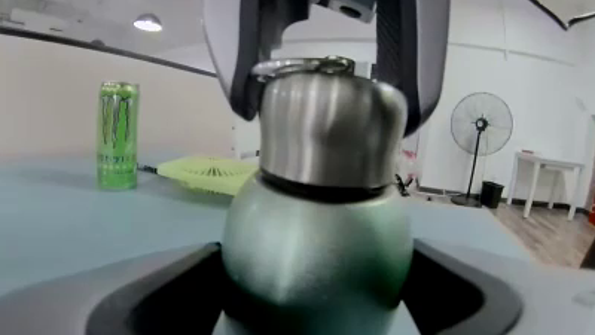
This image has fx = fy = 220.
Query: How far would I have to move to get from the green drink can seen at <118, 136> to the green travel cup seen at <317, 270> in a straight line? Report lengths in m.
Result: 0.318 metres.
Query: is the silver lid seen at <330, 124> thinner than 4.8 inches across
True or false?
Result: True.
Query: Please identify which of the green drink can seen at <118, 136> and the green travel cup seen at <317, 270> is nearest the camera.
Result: The green travel cup.
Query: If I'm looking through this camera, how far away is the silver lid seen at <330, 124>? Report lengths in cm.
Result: 7.2 centimetres.
